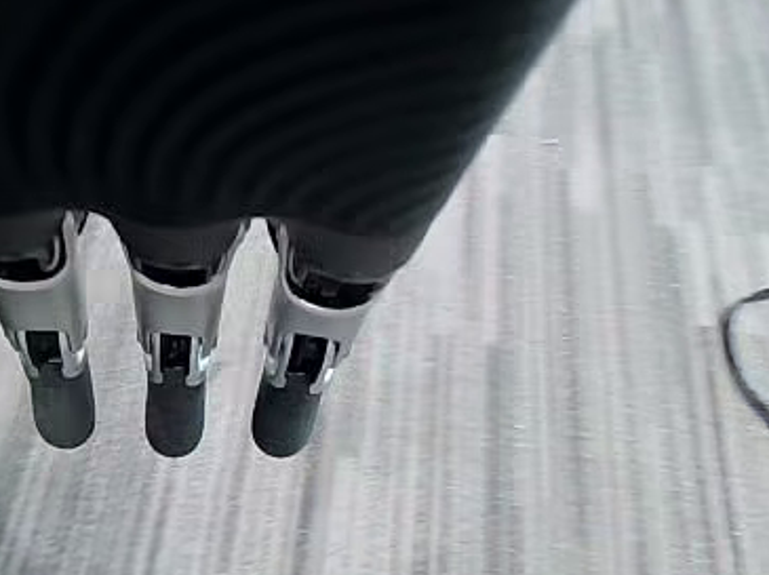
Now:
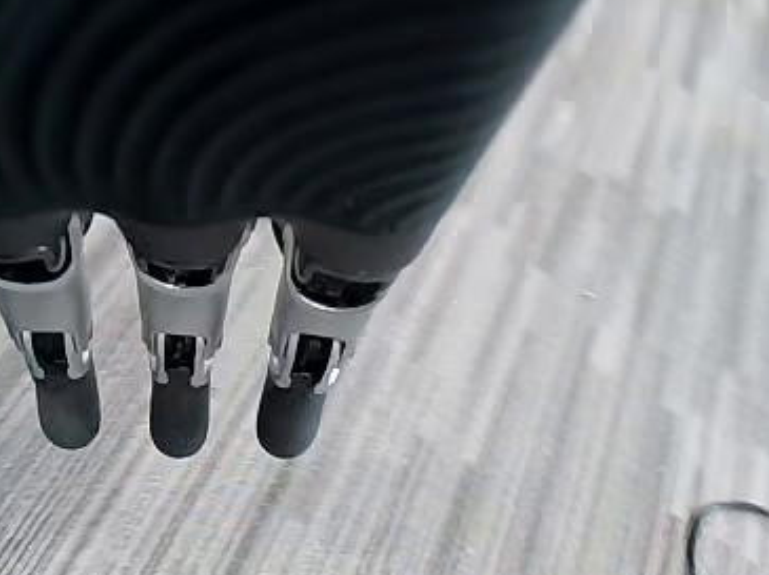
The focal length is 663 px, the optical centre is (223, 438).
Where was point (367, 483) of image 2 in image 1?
[399, 397]
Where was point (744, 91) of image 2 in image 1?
out of view
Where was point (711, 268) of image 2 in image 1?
[658, 73]
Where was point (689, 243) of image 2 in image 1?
[629, 56]
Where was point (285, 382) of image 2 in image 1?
on the gripper
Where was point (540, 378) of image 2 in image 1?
[529, 239]
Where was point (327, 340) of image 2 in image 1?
on the gripper
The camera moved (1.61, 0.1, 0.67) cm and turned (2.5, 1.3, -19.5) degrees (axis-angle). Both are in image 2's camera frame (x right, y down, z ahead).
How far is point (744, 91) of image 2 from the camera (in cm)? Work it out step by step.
In image 1: out of view, so can't triangulate
Estimated depth ≈ 112.2 cm
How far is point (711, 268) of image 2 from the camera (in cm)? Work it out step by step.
In image 1: (658, 73)
Lens distortion: small
Without the rotation = (658, 73) rotated by (-2.5, -1.3, 19.5) degrees = (718, 271)
Shift in x = 718 - 711 = 7 px, too small to triangulate
Estimated depth ≈ 93.1 cm
